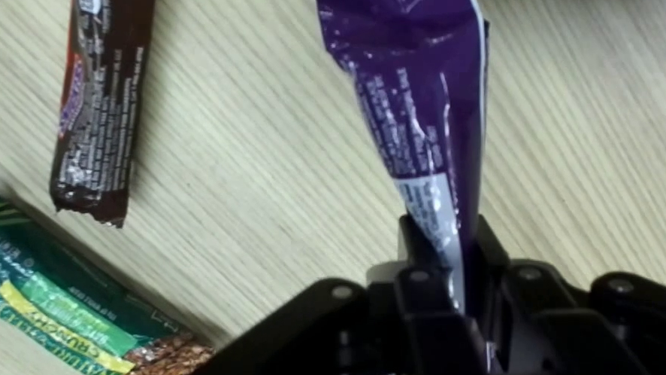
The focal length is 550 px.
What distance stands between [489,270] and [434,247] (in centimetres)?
1.6

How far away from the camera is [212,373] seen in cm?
9.6

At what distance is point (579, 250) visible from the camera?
26.1 cm

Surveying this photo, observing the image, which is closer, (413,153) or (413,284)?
(413,284)

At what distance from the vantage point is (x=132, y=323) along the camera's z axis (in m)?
0.250

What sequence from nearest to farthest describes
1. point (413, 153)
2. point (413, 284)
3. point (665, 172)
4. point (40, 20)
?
point (413, 284)
point (413, 153)
point (40, 20)
point (665, 172)

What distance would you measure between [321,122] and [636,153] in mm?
141

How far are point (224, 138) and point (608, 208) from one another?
0.584 ft

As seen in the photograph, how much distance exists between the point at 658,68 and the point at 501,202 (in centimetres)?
8.5

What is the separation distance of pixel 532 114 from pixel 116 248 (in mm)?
197

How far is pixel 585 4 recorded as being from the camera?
0.218 meters

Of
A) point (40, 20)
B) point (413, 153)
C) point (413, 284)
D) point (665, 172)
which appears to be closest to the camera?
point (413, 284)

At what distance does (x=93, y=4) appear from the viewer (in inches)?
7.39

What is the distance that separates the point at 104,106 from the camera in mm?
202

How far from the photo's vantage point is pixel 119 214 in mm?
229

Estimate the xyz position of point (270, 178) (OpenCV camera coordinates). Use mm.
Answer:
(-28, -4, 244)

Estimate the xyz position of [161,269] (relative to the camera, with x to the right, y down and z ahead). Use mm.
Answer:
(-81, 39, 261)

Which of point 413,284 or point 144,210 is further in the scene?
point 144,210

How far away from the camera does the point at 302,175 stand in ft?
0.801

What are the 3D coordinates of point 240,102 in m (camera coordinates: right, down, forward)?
(-0.039, -0.036, 0.231)

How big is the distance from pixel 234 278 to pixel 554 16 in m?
0.182

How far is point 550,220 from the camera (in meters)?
0.254

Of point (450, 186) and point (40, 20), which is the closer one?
point (450, 186)
